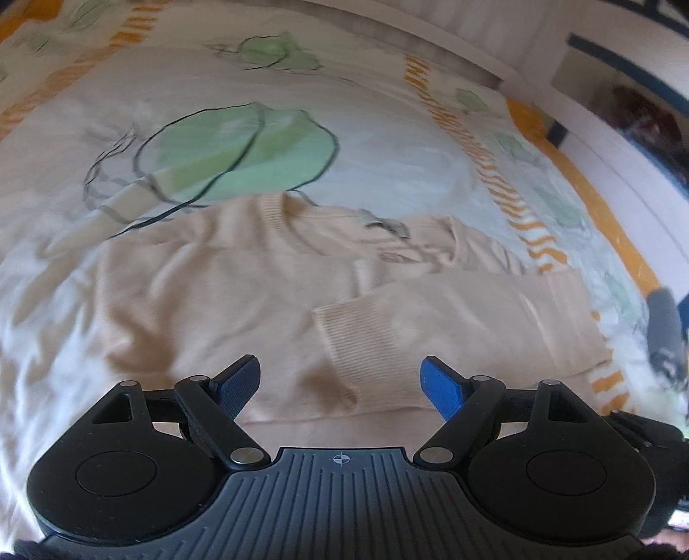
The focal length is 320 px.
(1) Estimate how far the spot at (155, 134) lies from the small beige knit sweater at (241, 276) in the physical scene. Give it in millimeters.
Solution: About 250 millimeters apart.
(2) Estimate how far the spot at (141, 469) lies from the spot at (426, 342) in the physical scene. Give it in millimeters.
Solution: About 183 millimeters apart.
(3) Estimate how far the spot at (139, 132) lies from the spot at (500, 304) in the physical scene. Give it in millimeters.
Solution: About 424 millimeters apart.
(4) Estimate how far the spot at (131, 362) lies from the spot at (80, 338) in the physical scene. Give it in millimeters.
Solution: About 44 millimeters apart.
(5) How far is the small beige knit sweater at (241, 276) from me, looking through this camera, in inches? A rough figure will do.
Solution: Looks like 8 inches.
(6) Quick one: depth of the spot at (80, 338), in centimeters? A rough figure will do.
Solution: Depth: 14 centimeters.
